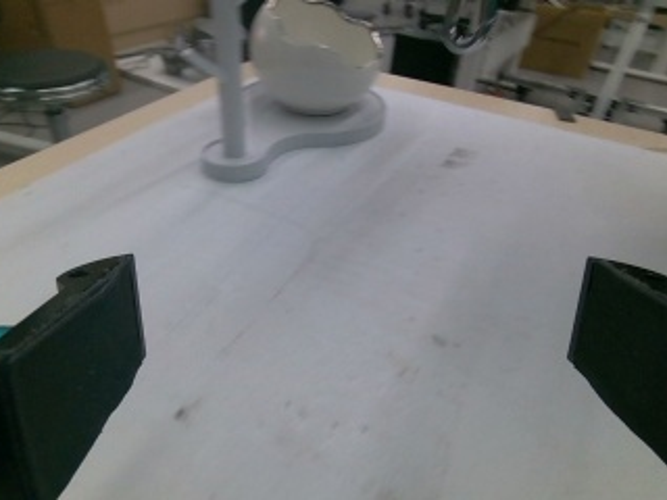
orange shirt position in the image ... Not found.
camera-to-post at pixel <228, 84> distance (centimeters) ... 35
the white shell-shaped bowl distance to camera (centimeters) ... 40
